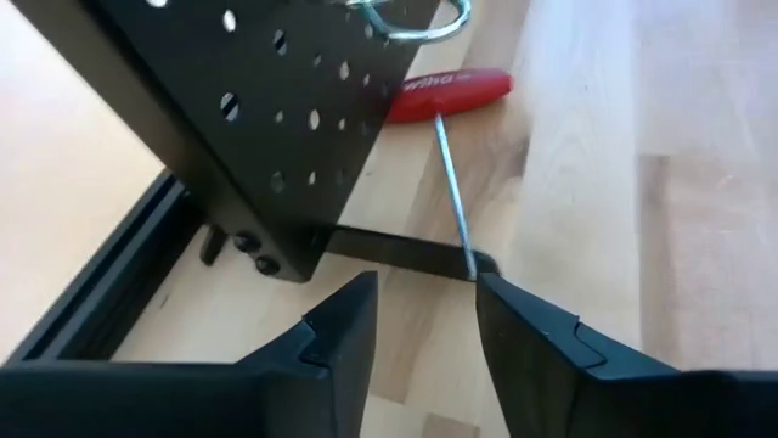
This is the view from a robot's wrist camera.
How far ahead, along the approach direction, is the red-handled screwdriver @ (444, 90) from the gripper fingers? Around 114 millimetres to go.
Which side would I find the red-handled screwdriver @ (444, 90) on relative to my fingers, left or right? Right.
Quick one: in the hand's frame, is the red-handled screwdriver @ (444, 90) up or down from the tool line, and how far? You'd move 51 millimetres up.
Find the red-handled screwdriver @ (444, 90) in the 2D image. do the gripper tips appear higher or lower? In the 2D image, the gripper tips appear lower than the red-handled screwdriver @ (444, 90).
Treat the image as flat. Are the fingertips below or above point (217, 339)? The fingertips appear above point (217, 339) in the image.
